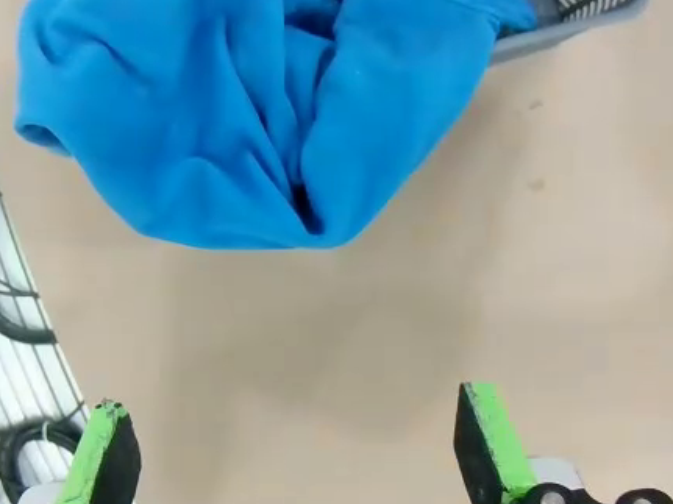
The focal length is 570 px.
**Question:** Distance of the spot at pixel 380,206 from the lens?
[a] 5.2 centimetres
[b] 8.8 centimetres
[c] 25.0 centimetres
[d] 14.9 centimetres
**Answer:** [c] 25.0 centimetres

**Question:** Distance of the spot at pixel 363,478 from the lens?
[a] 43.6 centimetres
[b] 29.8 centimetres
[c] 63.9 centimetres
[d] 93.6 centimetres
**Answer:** [a] 43.6 centimetres

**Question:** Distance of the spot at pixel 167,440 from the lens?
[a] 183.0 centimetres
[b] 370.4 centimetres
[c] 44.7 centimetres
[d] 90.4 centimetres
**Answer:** [c] 44.7 centimetres

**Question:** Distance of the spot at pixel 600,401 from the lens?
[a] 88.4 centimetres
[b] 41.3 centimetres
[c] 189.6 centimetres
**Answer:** [b] 41.3 centimetres

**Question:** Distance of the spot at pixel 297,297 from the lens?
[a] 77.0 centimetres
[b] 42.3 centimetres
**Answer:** [b] 42.3 centimetres

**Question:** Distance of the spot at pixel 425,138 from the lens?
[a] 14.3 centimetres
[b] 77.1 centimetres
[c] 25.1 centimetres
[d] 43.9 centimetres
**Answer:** [c] 25.1 centimetres

